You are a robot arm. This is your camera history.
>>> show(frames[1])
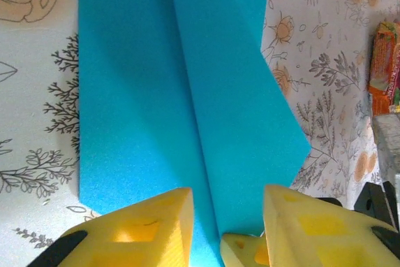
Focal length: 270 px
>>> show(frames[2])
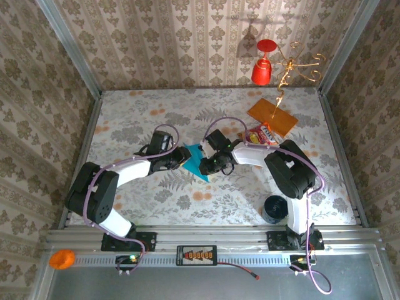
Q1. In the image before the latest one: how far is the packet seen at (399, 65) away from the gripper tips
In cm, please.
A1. Approximately 27.2 cm.

